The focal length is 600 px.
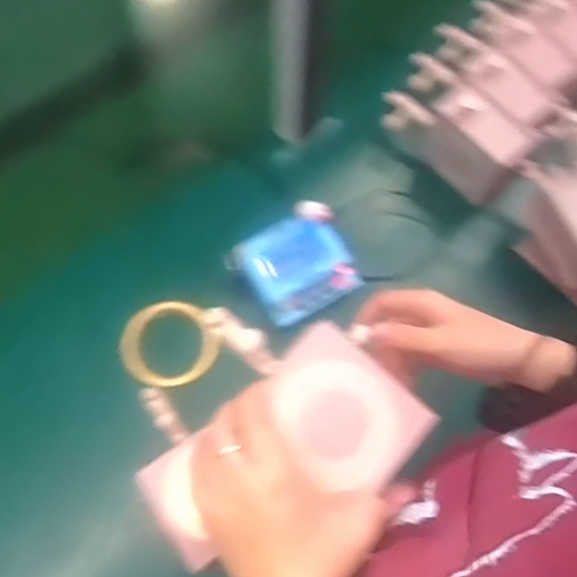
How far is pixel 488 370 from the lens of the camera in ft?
1.422

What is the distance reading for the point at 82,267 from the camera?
2.949 ft

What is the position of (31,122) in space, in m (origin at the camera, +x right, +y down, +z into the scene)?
(-0.346, -0.224, 0.813)

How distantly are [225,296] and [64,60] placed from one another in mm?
397

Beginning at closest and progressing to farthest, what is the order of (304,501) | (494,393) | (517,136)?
(304,501), (494,393), (517,136)

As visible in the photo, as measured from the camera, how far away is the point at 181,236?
90.8 centimetres

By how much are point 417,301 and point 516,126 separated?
0.305m

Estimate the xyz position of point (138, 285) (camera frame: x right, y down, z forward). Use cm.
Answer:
(-22.8, -0.4, 91.7)

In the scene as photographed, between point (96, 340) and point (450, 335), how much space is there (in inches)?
25.17

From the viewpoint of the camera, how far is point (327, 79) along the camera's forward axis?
2.303 ft

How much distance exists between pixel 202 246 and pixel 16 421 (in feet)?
1.210

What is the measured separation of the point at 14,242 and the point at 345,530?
693 mm

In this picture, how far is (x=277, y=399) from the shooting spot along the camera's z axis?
0.406 m

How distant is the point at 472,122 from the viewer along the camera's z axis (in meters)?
0.642

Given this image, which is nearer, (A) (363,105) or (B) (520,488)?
(B) (520,488)

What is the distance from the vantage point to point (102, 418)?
908mm

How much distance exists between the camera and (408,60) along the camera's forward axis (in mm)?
733

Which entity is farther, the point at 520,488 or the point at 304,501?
the point at 304,501

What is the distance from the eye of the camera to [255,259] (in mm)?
645

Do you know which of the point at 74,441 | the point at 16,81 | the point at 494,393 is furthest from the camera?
the point at 74,441

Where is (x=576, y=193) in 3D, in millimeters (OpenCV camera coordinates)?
(297, -98, 621)
